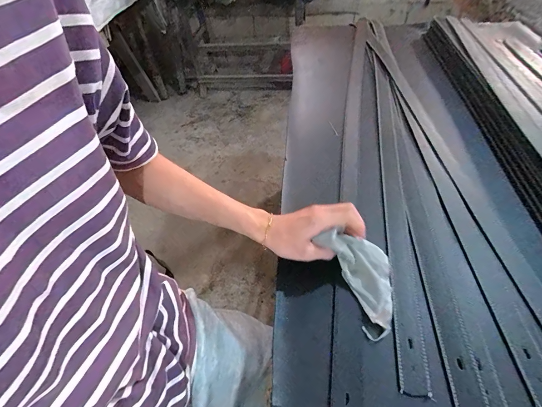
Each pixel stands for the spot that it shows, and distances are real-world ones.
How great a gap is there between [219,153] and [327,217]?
170.2 centimetres

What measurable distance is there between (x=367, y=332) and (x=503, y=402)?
0.142m

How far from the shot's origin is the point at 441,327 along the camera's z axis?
1.146ft

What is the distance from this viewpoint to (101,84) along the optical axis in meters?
0.241

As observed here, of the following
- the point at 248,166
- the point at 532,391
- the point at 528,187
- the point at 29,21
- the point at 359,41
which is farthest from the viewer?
the point at 248,166

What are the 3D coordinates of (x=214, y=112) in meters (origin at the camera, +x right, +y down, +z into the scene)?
(-0.479, -0.766, 2.442)

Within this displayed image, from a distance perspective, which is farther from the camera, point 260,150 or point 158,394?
point 260,150

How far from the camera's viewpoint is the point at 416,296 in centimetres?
37.6

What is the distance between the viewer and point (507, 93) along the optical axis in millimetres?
643

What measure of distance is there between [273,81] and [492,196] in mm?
2454

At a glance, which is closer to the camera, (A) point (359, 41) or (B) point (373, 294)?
(B) point (373, 294)

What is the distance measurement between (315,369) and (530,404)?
0.720 feet

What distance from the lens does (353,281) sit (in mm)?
385

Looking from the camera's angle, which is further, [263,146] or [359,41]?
[263,146]

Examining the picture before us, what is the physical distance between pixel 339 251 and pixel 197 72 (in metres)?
2.658

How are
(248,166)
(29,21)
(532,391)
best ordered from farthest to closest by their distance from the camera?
1. (248,166)
2. (532,391)
3. (29,21)

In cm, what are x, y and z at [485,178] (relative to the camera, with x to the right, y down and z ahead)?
(39.9, -4.6, 54.0)

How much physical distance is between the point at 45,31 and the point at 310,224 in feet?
1.014

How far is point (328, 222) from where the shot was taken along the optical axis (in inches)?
14.85

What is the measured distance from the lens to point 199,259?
132.4 centimetres

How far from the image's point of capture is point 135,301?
309 millimetres

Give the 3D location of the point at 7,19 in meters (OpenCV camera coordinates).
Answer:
(-0.150, -0.104, 0.165)

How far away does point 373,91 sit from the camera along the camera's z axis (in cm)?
76.1
